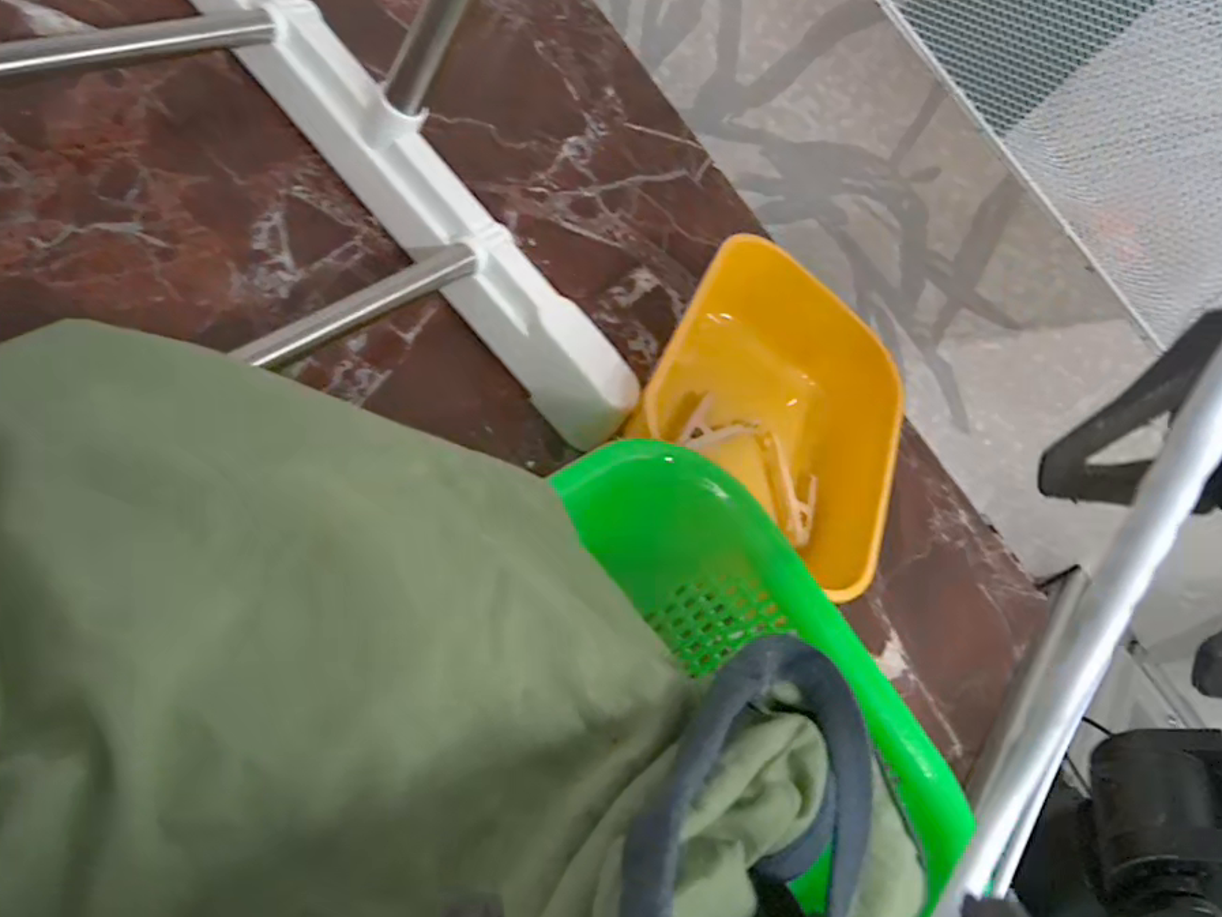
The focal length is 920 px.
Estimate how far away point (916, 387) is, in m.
0.84
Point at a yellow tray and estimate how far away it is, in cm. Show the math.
Location: (835, 408)
Endpoints: (677, 327), (892, 489)
Span in the image = √((892 - 677)² + (489 - 327)²) = 269 px
Actual span ≈ 17.8 cm
Distance = focal length · actual span / span in the image = 920 · 17.8 / 269 = 60.9 cm
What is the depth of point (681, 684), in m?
0.32
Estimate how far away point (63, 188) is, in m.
0.41
